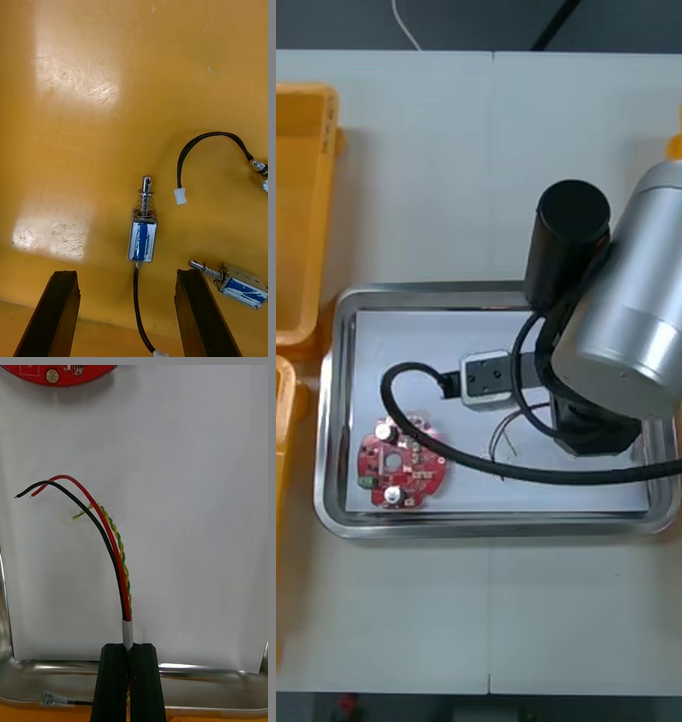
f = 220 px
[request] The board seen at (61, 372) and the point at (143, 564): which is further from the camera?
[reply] the point at (143, 564)
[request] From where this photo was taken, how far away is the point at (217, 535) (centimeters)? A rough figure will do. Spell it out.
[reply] fifteen centimetres
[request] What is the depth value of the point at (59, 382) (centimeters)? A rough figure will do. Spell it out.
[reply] eleven centimetres
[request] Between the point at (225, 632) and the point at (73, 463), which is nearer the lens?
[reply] the point at (73, 463)
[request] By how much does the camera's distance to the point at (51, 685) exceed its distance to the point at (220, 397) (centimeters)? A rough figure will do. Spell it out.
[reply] six centimetres
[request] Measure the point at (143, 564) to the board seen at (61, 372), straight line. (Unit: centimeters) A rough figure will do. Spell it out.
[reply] twelve centimetres
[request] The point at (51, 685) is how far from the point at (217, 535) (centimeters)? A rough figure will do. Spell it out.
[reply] eighteen centimetres
